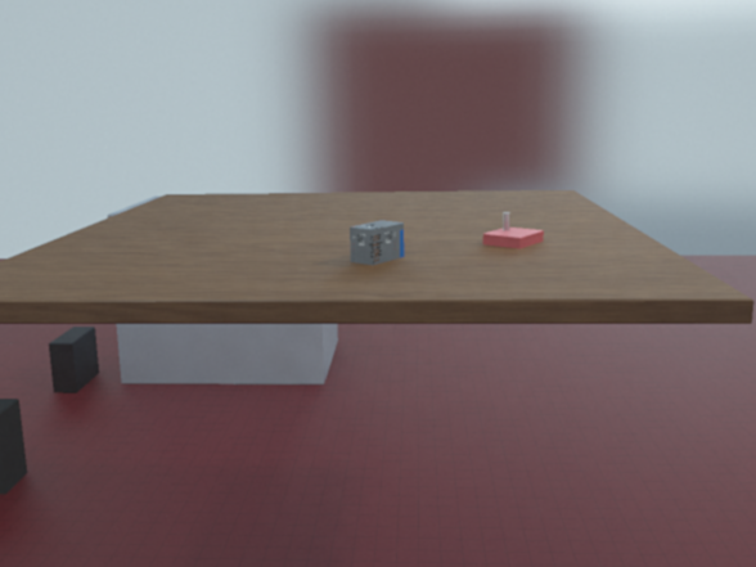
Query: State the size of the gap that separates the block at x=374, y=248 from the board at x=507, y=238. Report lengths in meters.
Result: 0.155
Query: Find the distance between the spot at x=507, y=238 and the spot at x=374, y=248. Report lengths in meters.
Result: 0.235
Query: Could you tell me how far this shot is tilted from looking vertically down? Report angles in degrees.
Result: 77
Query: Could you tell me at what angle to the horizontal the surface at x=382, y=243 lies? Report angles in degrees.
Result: 90
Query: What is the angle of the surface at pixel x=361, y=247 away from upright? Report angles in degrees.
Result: 0
